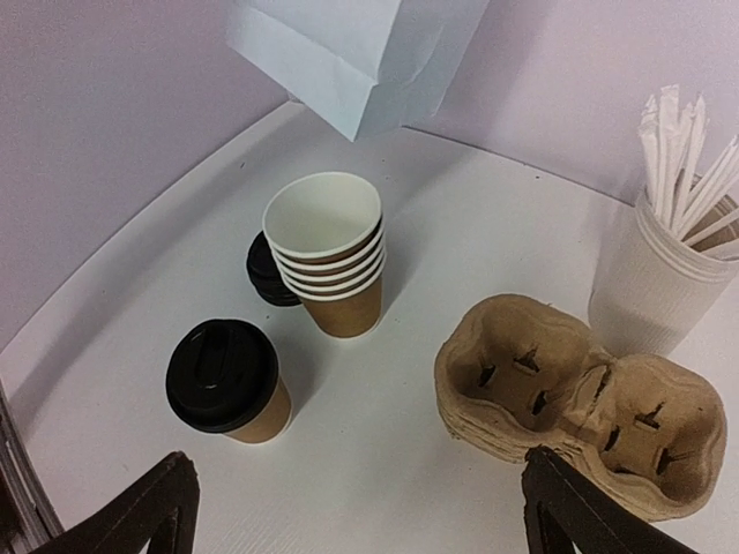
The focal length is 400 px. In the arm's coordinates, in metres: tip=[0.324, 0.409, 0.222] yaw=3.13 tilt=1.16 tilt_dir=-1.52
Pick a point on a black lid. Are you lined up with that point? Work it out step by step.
Black lid: pixel (222, 374)
Spot straight below the gripper: (402, 528)
Offset right in the image ≈ -0.113 m
Offset up in the image ≈ 0.095 m
Image right, in the arm's axes = (cos(yaw), sin(yaw)) = (cos(3.13), sin(3.13)) = (-1.000, 0.012)
Image up, in the arm's axes = (-sin(yaw), cos(yaw)) = (-0.012, -1.000)
Move = offset right × image right + offset up × image up = -0.113 × (-1.000, 0.012) + 0.095 × (-0.012, -1.000) = (0.112, -0.096) m
New position = tip + move = (0.324, 0.409) + (0.112, -0.096) = (0.436, 0.313) m
Distance to move = √(0.112² + (-0.096)²) = 0.148 m
Lined up (within 0.02 m)? 0.148 ≥ 0.02, so no
